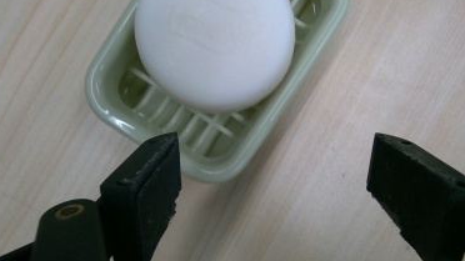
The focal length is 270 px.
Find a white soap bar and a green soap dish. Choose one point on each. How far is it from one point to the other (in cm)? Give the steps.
White soap bar: pixel (215, 28), depth ~ 10.4 cm
Green soap dish: pixel (223, 137), depth ~ 14.3 cm
Offset in the image plane ~ 4.3 cm
Depth offset = 14.3 - 10.4 = 3.9 cm
Distance = sqrt(offset in the image plane**2 + depth offset**2) = sqrt(4.3**2 + 3.9**2) = 5.8 cm
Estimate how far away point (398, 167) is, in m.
0.082
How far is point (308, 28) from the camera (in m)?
0.139
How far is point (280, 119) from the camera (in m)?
0.159
